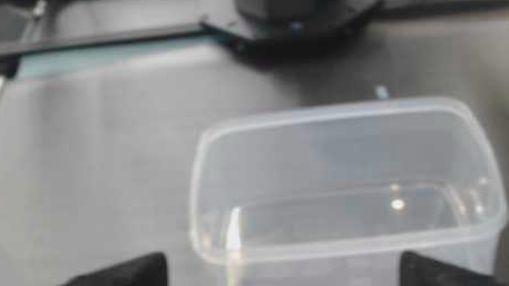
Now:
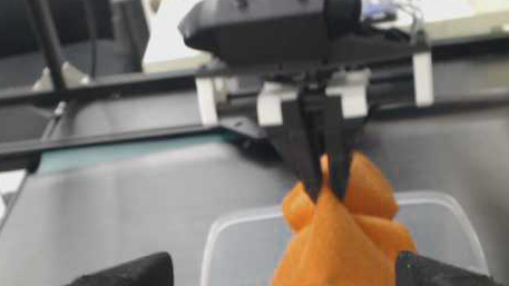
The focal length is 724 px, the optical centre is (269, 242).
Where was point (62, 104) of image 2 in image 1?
[42, 2]
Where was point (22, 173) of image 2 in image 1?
[1, 78]
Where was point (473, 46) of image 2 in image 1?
out of view
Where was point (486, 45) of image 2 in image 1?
out of view
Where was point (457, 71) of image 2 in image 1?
out of view
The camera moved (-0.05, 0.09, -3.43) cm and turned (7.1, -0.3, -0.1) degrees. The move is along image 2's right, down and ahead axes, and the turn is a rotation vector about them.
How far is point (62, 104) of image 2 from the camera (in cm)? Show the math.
In image 1: (42, 2)
Lens distortion: small
Corrected for the turn = (42, 2) rotated by (-7.1, 0.3, 0.1) degrees = (54, 98)
Shift in x = 54 - 62 = -8 px, too small to triangulate
Depth by eye ~ 86.5 cm
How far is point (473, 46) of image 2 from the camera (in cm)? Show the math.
In image 1: out of view, so can't triangulate
Depth by eye ~ 84.0 cm
